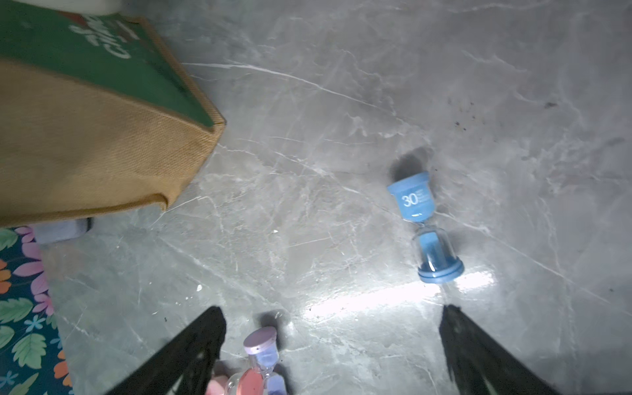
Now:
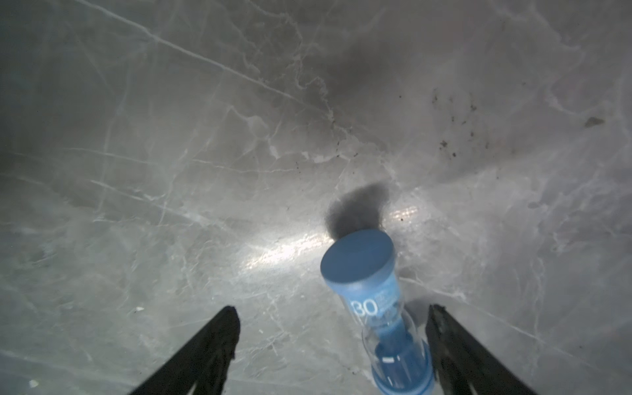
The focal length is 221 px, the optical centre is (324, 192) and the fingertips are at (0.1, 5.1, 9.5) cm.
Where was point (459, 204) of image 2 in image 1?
[472, 159]
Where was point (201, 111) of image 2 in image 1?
[333, 116]
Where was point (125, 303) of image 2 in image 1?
[269, 227]
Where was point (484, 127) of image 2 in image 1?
[480, 113]
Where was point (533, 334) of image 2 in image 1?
[557, 271]
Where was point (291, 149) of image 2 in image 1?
[373, 131]
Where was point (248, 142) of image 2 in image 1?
[352, 129]
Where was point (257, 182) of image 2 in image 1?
[354, 150]
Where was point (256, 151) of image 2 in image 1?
[355, 133]
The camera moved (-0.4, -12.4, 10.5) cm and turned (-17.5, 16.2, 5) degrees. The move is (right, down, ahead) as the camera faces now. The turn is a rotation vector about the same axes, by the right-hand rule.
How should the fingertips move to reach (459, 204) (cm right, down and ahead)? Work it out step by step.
In image 1: (472, 159)
Lens distortion: small
With the camera's turn undone = (472, 159) rotated by (17.5, -16.2, -5) degrees = (398, 84)
Parallax in y = 84 - 204 = -120 px
Pixels from centre = 84 - 192 = -108 px
Depth = (focal length × move down - pixels from centre × move ahead) / parallax = (221 × (-12.4) - (-108) × 10.5) / (-120) = (-2740.4 - (-1134)) / (-120) = -1606.4 / (-120) = 13.4 cm
Right of the camera = (x - centre x) × depth / focal length = (459 - 324) × 13.4 / 221 = 8.2 cm
Down from the camera = (y - centre y) × depth / focal length = (204 - 192) × 13.4 / 221 = 0.7 cm
From the fingertips = (right, down, depth) - fingertips = (8.2, 0.7, 13.4) - (0.1, 5.1, 9.5) = (8.1, -4.4, 3.9) cm
Between the fingers? no
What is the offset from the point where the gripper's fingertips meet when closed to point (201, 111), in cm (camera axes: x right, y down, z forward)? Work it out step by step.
In image 1: (333, 116)
Lens distortion: small, but non-square pixels can throw off triangulation
Estimated depth ≈ 12.9 cm
Right of the camera ≈ -7.2 cm
Down from the camera ≈ -4.5 cm
From the fingertips = (right, down, depth) - fingertips = (-7.2, -4.5, 12.9) - (0.1, 5.1, 9.5) = (-7.3, -9.6, 3.4) cm
Between the fingers? no
